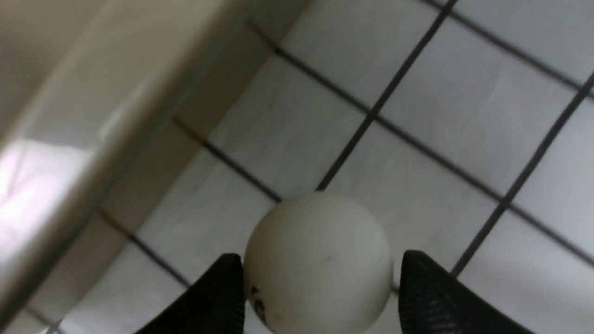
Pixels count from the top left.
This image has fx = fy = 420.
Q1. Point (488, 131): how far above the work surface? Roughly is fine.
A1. 0.00 m

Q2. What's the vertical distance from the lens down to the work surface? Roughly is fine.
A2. 0.14 m

